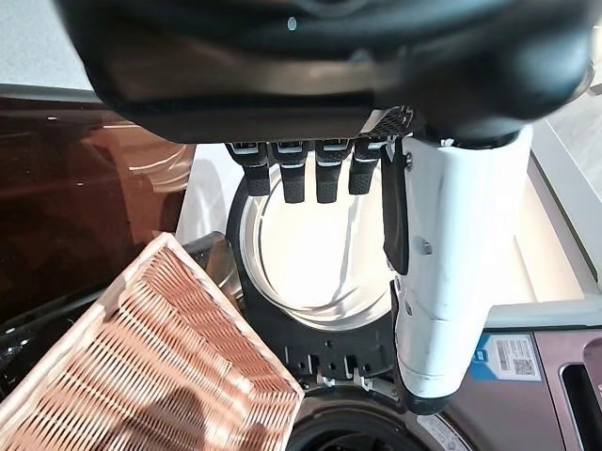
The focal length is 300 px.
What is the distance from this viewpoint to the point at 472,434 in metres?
0.36

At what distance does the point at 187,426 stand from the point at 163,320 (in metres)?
0.14

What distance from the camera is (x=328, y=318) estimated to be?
0.46m

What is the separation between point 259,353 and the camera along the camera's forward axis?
414 mm

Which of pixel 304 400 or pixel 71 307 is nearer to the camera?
pixel 71 307

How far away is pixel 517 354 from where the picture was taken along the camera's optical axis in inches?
13.76

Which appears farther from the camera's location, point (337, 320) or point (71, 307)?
point (337, 320)

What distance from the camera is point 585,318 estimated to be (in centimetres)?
34.3

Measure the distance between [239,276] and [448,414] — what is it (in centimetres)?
35.8

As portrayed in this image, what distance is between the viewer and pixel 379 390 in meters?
0.42

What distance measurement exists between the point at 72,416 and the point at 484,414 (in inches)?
17.13

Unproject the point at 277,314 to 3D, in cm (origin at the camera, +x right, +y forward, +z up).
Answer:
(-5.0, 49.9, -15.5)

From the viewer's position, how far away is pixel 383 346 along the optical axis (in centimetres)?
40.1

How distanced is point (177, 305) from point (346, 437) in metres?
0.32

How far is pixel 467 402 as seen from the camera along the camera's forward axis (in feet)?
1.20

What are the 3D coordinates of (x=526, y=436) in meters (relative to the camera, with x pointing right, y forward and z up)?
(0.248, 0.337, -0.245)

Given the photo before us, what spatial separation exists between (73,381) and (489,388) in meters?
0.44

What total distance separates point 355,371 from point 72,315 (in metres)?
0.35

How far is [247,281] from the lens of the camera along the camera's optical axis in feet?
1.68

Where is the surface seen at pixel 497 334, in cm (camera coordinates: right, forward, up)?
(22.9, 36.3, -13.8)

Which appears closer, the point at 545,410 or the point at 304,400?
the point at 545,410
